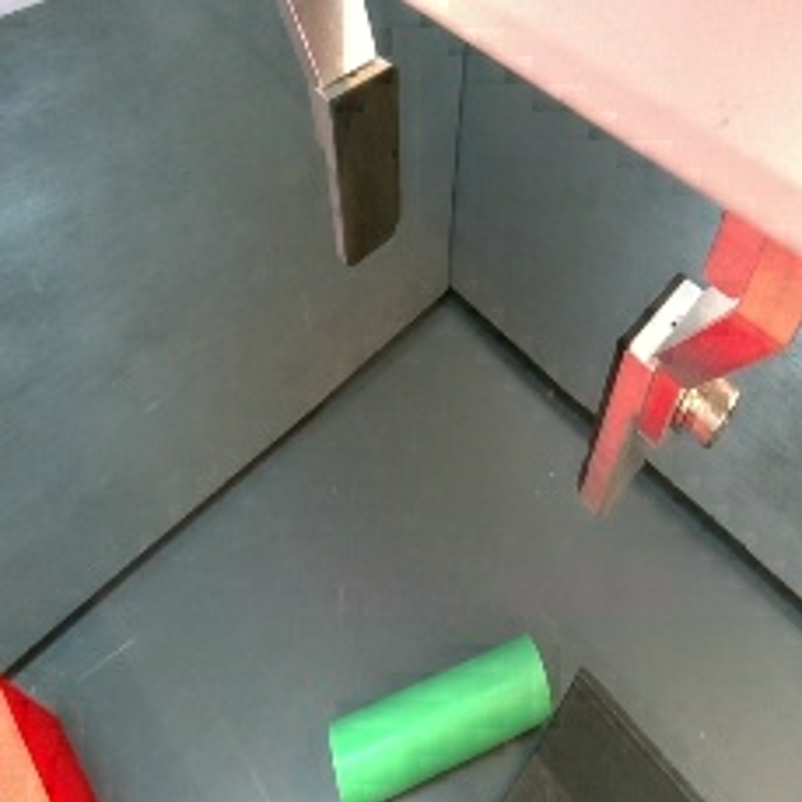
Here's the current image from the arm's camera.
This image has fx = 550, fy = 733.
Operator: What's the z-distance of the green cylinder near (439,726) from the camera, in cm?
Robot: That's 24.3 cm.
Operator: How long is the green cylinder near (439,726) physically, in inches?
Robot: Looks like 3.9 in.
